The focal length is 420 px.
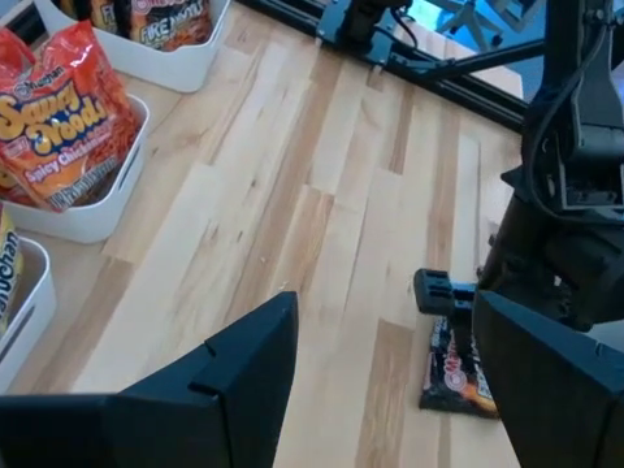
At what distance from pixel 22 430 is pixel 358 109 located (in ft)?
2.18

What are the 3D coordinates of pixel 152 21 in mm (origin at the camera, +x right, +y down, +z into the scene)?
(-186, -250, 511)

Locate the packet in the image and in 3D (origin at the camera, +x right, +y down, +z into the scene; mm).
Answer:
[459,371], at (165, 153, 453)

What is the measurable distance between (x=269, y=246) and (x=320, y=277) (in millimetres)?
69

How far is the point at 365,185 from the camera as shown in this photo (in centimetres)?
58.7

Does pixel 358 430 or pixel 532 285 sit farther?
pixel 358 430

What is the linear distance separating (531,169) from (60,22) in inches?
20.87

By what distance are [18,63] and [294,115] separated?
0.32 metres

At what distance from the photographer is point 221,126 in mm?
561

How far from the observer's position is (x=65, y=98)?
356 millimetres

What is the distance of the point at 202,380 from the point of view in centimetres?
6.4

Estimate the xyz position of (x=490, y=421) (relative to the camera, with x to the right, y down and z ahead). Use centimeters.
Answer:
(20.6, 21.7, 46.4)

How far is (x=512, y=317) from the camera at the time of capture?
0.08m

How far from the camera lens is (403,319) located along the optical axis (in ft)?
1.64

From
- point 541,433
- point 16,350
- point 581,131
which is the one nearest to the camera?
point 541,433

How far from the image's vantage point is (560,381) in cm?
6.6

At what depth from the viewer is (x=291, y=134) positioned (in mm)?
592

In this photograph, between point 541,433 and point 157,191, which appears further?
point 157,191
